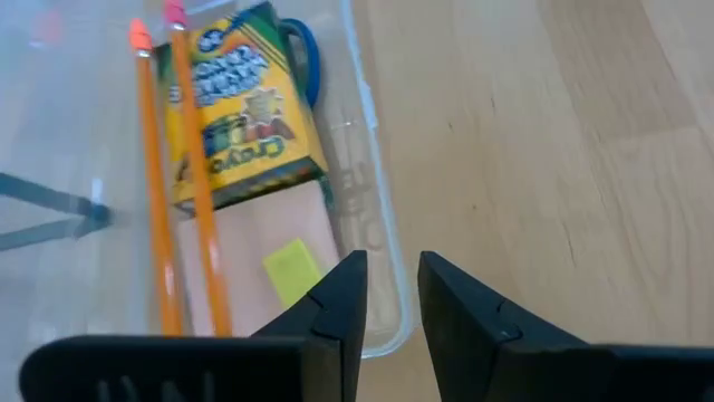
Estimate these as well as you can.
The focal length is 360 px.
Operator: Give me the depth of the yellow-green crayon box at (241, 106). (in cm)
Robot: 18.2
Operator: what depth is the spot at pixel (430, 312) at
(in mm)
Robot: 88
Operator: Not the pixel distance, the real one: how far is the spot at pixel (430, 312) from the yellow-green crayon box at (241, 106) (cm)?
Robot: 14.3
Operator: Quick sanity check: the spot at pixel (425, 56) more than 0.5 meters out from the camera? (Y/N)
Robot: N
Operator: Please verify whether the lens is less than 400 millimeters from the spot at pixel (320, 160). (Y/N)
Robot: Y
